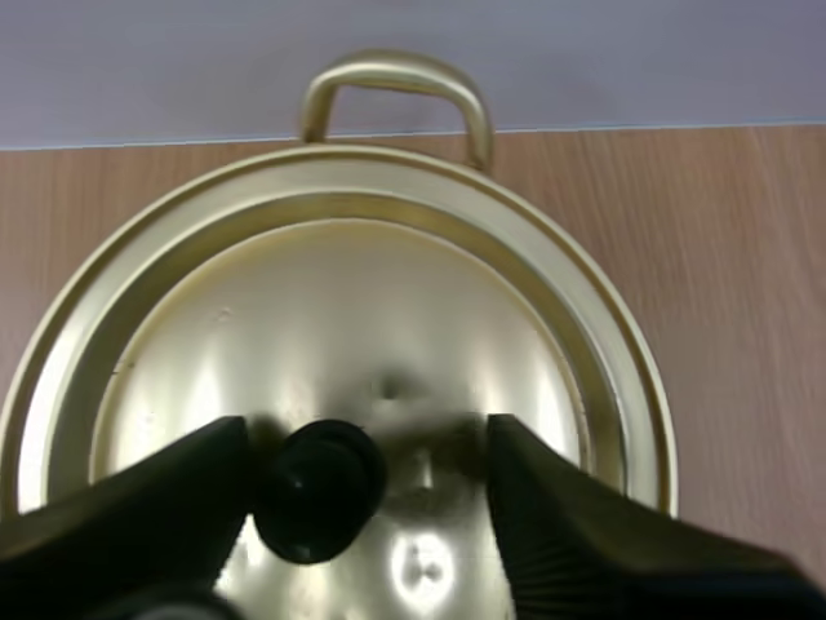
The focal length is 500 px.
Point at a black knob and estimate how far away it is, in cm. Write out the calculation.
Position in the image: (319, 491)
Endpoints: (269, 547), (367, 436)
Size in pixels = sqrt((367 - 269)^2 + (547 - 436)^2) = 148 px
Actual size ≈ 3.4 cm
Distance from the camera = focal length * actual size / size in pixels = 500 * 3.4 / 148 = 11.5 cm
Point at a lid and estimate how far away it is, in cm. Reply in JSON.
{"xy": [374, 287], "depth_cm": 14.2}
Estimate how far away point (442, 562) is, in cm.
13.7
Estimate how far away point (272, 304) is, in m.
0.142
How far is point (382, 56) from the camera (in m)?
0.122
